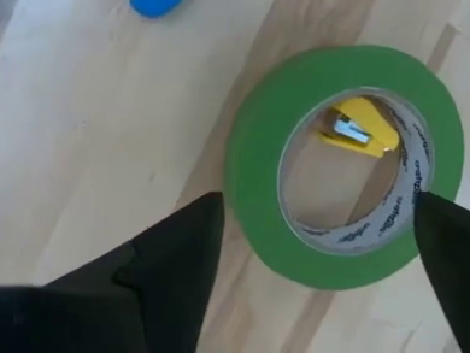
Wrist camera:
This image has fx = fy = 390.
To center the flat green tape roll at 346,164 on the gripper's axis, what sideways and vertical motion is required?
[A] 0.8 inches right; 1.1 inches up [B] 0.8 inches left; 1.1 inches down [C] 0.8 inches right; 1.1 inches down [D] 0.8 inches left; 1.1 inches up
[C] 0.8 inches right; 1.1 inches down
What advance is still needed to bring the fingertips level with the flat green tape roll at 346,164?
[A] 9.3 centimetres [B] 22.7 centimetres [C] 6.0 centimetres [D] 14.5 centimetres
[A] 9.3 centimetres
